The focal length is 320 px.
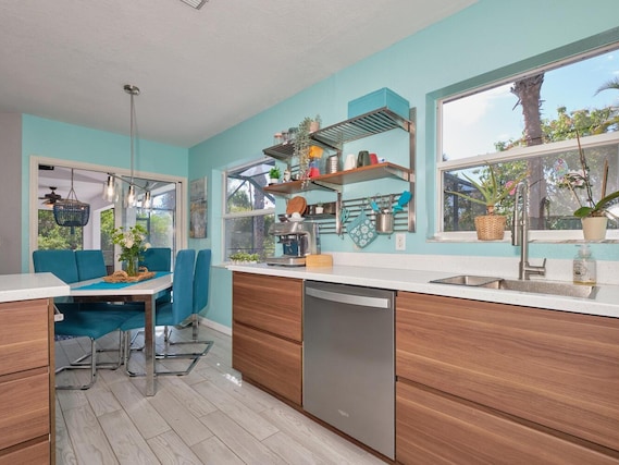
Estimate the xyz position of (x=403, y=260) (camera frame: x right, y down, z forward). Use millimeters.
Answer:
(603, 183, 2067)

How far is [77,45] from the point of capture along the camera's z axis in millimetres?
2138

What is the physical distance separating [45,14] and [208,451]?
8.65 feet

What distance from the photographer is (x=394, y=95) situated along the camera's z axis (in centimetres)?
197

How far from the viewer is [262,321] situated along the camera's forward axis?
7.09 feet

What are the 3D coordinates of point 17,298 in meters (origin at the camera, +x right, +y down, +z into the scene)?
(-1.06, 0.24, 1.13)

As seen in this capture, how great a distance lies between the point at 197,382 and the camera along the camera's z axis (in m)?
2.38

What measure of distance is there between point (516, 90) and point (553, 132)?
34 centimetres

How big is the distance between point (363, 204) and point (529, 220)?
39.8 inches

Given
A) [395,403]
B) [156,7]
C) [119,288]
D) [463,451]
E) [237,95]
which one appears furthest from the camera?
[237,95]

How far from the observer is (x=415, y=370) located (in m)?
1.38

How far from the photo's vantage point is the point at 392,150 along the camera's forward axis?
85.9 inches

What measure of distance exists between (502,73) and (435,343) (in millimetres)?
1511

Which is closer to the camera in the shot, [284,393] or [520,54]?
[520,54]

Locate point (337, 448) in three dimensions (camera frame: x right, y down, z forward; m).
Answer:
(0.14, 1.12, 1.65)

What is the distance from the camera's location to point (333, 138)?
2.42 metres

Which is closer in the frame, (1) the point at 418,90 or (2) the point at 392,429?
(2) the point at 392,429

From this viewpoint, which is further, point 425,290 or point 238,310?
point 238,310

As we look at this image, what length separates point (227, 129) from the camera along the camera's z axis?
12.5 ft

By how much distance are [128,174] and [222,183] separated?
1.18 meters

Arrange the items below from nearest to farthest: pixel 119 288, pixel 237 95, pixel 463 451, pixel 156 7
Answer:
pixel 463 451
pixel 156 7
pixel 119 288
pixel 237 95

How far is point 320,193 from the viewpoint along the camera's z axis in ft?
8.81

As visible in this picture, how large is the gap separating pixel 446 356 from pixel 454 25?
1.85m
